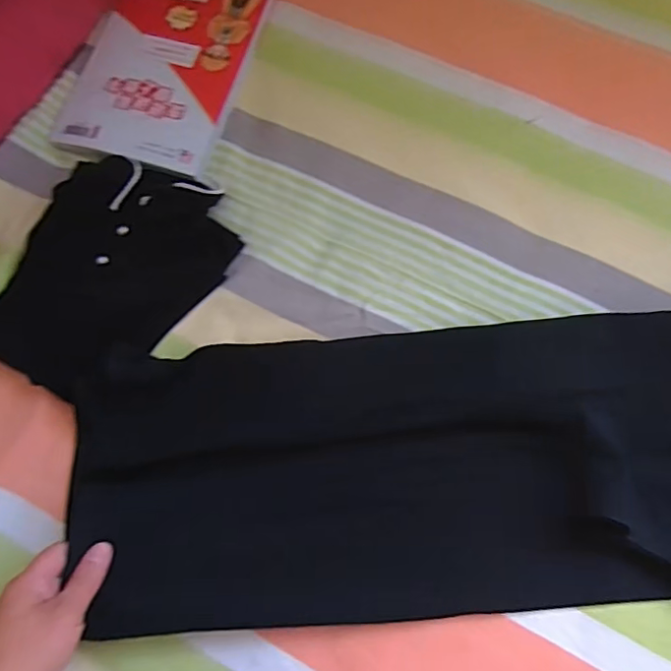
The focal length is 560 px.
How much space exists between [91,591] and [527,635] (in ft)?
1.140

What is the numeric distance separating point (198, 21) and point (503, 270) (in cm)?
43.0

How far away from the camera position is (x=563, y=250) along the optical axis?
0.524 meters

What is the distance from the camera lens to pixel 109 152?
1.883ft

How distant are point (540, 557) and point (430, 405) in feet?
0.561

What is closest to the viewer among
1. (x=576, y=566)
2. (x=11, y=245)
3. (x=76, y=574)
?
(x=76, y=574)

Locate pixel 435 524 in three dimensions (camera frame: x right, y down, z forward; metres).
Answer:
(0.096, 0.181, 0.523)

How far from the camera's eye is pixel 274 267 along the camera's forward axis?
1.785 feet

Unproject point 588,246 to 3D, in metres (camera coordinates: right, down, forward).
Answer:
(0.243, -0.085, 0.522)

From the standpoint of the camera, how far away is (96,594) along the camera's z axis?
0.435 meters

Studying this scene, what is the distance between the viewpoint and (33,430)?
51.3cm

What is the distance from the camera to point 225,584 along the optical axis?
46.6 centimetres

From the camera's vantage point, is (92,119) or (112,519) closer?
(112,519)

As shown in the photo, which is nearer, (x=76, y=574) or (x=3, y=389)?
(x=76, y=574)

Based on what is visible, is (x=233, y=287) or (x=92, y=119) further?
(x=92, y=119)

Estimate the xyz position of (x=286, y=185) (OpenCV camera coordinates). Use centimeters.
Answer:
(-4.8, -15.1, 56.5)

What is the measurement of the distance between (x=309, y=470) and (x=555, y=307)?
0.276m

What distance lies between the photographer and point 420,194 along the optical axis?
1.798ft

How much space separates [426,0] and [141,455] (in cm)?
58.5

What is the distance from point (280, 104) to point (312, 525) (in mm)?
424

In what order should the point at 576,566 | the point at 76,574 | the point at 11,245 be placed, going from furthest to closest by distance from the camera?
the point at 11,245
the point at 576,566
the point at 76,574

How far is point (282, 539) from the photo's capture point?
494 millimetres

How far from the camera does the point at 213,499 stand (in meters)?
0.485
